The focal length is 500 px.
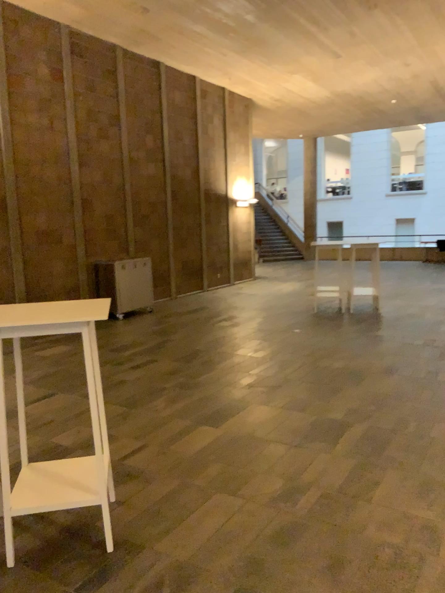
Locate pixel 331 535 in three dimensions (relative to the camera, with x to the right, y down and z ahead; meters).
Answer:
(0.54, 1.20, 2.47)

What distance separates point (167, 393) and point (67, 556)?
7.28 feet

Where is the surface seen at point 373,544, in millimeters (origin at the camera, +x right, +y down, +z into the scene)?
(724, 1207, 2398)

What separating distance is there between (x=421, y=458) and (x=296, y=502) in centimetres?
99

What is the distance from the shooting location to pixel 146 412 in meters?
4.15

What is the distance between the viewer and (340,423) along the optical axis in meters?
3.81

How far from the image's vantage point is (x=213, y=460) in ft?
10.8

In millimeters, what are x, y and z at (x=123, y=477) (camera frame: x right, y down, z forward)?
(-630, 1143, 3107)

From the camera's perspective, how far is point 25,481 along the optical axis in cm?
252

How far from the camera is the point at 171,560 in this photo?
234 cm

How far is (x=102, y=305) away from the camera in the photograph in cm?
240

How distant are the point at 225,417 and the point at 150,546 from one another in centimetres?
163

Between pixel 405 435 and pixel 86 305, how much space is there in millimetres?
2480

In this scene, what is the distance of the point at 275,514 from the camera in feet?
8.73

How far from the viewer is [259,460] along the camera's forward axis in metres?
3.27

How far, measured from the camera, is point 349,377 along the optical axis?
191 inches
